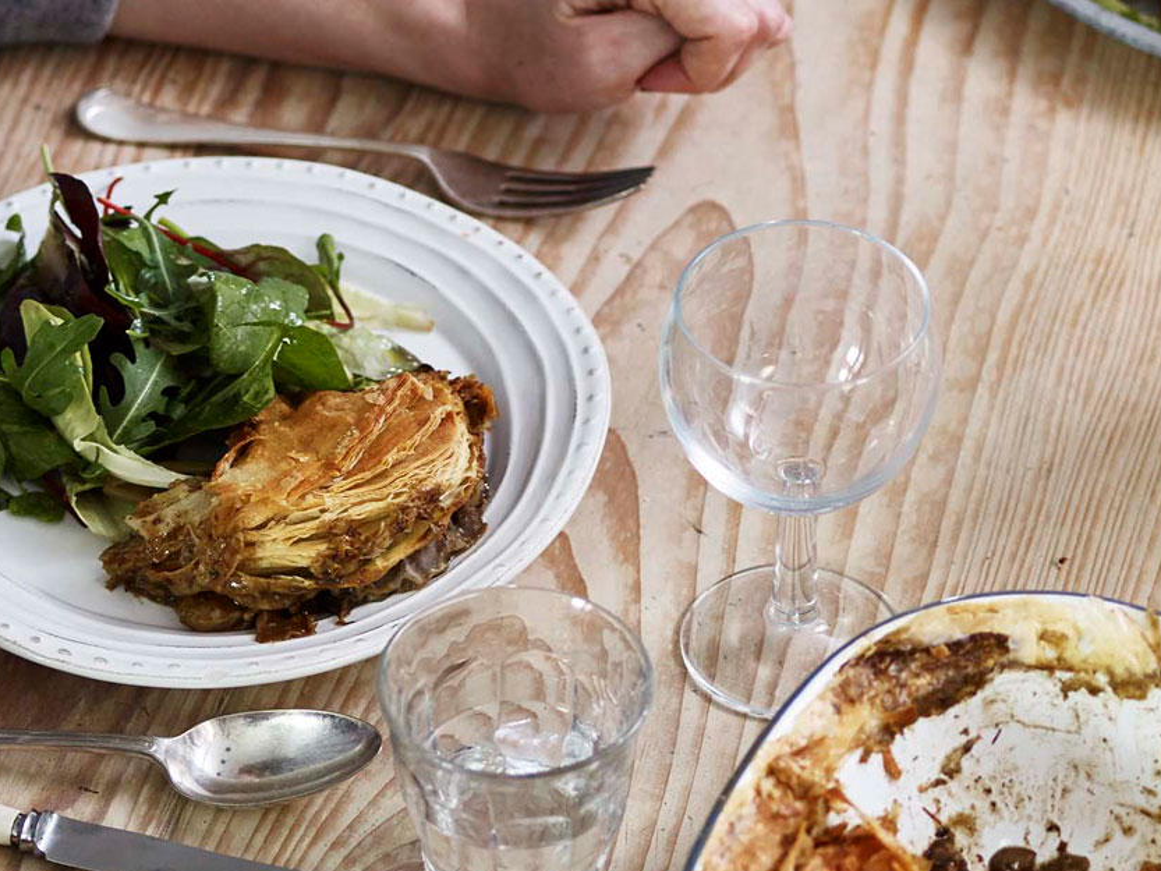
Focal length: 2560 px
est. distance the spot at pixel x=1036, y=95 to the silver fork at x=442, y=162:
23.4 cm
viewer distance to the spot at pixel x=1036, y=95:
99.3 cm
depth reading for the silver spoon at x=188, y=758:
77.8 cm
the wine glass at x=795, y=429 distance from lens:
74.1 cm
